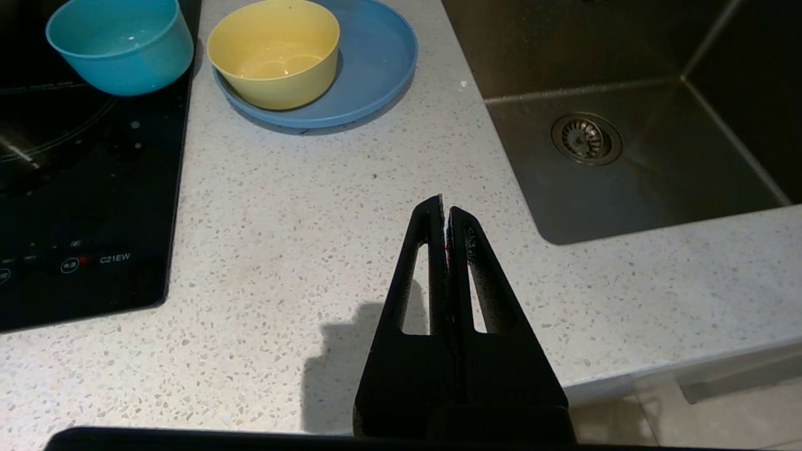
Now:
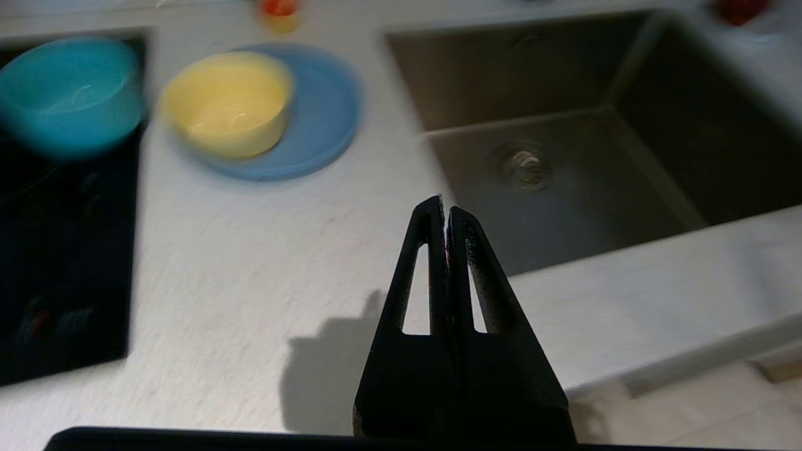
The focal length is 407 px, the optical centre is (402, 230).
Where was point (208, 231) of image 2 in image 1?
[248, 182]
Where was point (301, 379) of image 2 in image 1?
[338, 340]
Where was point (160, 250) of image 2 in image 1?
[199, 199]
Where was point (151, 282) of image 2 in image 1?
[189, 231]
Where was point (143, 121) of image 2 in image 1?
[191, 69]
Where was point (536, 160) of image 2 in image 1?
[597, 134]
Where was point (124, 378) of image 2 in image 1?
[158, 325]
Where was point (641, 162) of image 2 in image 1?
[721, 138]
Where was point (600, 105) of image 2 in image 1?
[675, 75]
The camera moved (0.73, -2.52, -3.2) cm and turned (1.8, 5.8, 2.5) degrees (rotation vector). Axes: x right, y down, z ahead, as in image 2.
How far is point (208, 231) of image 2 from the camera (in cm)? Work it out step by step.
Match in image 1: (248, 182)
Lens distortion: small
With the camera's turn undone = (248, 182) rotated by (-1.8, -5.8, -2.5) degrees = (198, 201)
Shift in y = 201 - 231 = -30 px
Pixels from centre = 201 - 230 = -29 px
Depth = (focal length · move down - pixels from centre · move ahead) / shift = (407 · (-2.52) - (-29) · (-3.2)) / (-30) = (-1025.64 - 92.8) / (-30) = -1118.44 / (-30) = 37.3 cm
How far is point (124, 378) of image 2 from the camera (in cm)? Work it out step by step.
Match in image 1: (158, 325)
Lens distortion: small
With the camera's turn undone = (158, 325) rotated by (-1.8, -5.8, -2.5) degrees = (101, 358)
Shift in x = 101 - 124 = -23 px
Pixels from centre = 101 - 402 = -301 px
Depth = (focal length · move right - pixels from centre · move ahead) / shift = (407 · 0.73 - (-301) · (-3.2)) / (-23) = (297.11 - 963.2) / (-23) = -666.09 / (-23) = 29.0 cm
